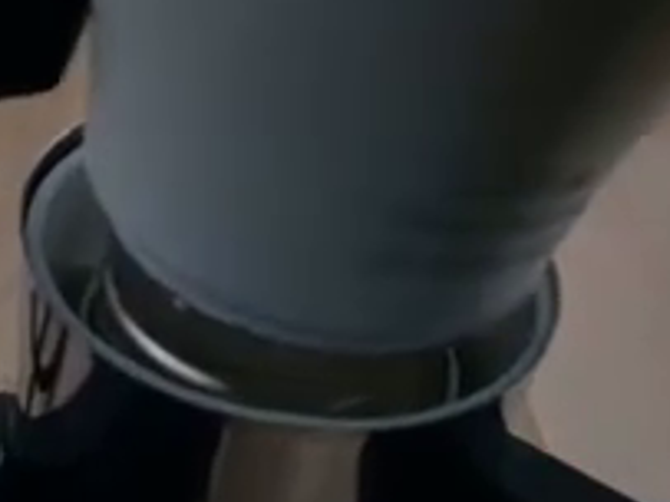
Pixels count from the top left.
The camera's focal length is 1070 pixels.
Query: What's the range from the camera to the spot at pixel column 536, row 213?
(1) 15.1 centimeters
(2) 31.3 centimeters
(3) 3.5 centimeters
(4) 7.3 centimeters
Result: (4) 7.3 centimeters
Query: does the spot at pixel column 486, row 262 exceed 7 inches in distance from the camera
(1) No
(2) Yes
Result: (1) No
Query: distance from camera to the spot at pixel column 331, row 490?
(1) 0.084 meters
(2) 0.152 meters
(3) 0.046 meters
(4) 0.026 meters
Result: (1) 0.084 meters
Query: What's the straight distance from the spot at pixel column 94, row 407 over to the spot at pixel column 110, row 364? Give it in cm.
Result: 0.4 centimeters
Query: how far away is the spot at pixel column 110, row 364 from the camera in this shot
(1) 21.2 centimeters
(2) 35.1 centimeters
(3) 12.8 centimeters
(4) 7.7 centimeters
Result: (4) 7.7 centimeters
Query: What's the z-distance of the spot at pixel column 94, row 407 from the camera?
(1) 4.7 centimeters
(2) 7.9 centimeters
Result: (2) 7.9 centimeters
